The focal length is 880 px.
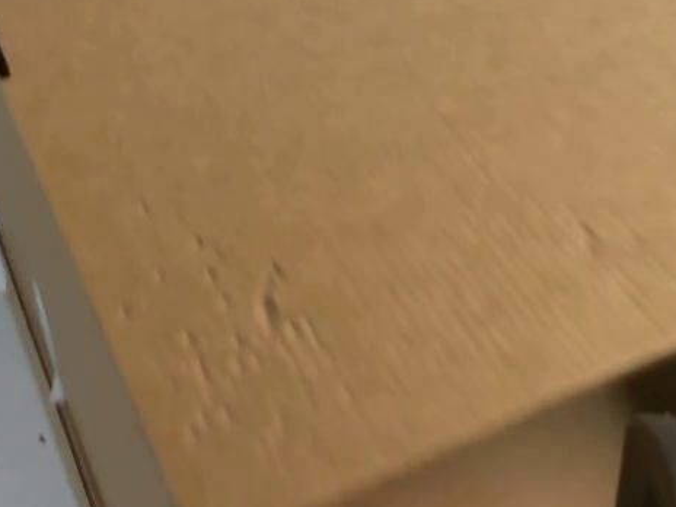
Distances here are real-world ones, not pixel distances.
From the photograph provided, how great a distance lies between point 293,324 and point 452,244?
5.2cm

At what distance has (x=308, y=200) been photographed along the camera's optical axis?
0.775 feet

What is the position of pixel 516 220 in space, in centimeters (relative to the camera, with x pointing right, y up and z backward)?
(4.9, 0.9, -24.3)

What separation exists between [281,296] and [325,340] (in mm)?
16

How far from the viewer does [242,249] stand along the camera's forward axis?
0.22m

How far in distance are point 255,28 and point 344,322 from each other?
0.378 feet

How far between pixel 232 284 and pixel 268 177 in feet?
0.13

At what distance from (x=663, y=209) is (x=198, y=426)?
150mm

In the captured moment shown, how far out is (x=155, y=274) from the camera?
212 mm

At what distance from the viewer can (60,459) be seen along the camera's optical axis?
47.4 centimetres

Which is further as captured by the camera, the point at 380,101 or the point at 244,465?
the point at 380,101

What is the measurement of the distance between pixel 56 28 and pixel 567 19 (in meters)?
0.17

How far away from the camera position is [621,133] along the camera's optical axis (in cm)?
27.5

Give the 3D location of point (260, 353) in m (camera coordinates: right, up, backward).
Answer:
(-0.018, -0.023, -0.202)

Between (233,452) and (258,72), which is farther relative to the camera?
(258,72)

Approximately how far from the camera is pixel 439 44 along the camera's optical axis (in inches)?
11.45

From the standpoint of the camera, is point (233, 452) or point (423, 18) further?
point (423, 18)

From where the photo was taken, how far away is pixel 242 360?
0.656 ft

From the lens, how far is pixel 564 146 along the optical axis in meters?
0.27

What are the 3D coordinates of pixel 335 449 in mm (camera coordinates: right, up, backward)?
(0, -42, -189)

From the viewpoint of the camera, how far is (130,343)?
0.20 metres
